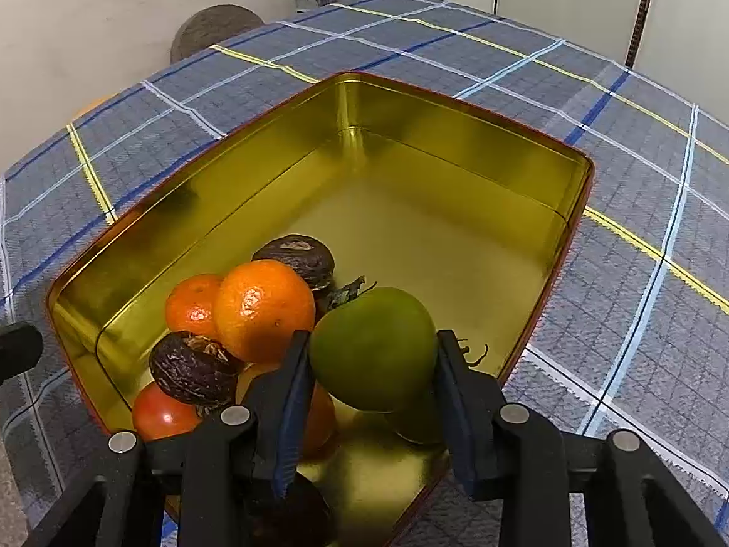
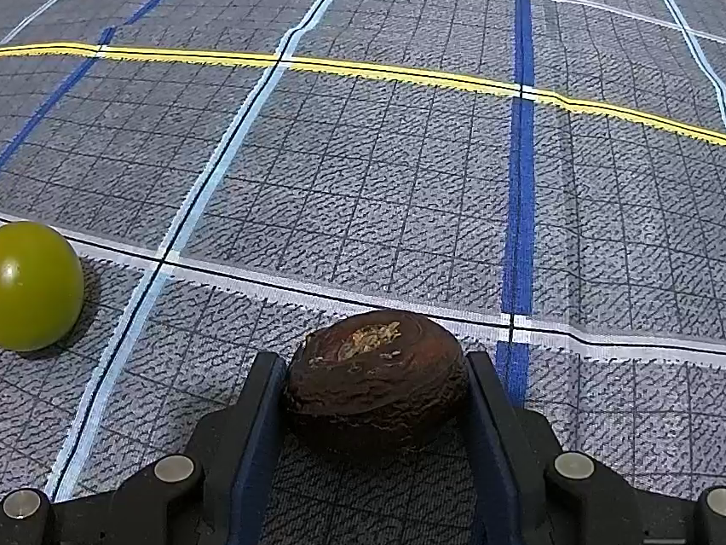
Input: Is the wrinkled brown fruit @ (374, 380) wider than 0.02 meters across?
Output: yes
